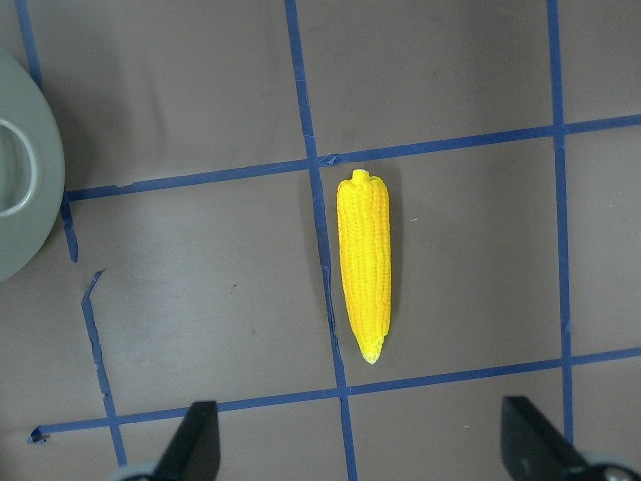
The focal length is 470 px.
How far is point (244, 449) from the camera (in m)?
0.505
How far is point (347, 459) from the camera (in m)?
0.509
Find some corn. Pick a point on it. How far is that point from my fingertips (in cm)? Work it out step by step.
Where the fingertips would meet: at (357, 409), depth ~ 16.0 cm
Corn: at (362, 195), depth ~ 41.0 cm
Forward = object depth - fingertip depth = 41.0 - 16.0 = 25.0 cm
Right of the fingertips ~ 2.3 cm
Down from the fingertips ~ -9.8 cm
Distance = sqrt(forward**2 + right**2 + down**2) = sqrt(25.0**2 + 2.3**2 + (-9.8)**2) = 27.0 cm
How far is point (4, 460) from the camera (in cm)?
50.2
